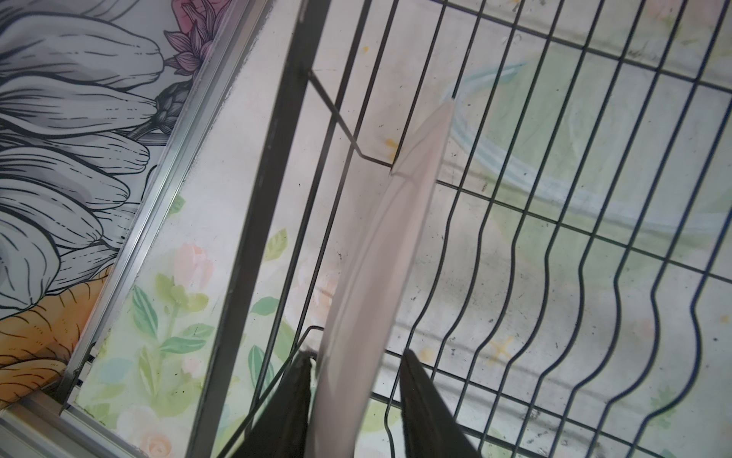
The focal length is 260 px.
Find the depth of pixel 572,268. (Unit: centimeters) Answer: Looks like 21.0 centimeters.
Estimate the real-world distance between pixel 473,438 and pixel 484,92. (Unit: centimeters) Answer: ~27.7 centimeters
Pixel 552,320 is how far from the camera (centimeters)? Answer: Roughly 21.4 centimeters from the viewpoint.
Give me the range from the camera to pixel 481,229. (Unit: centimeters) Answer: Close to 21.4 centimeters.
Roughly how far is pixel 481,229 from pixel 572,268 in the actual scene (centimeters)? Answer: Just about 7.9 centimeters.
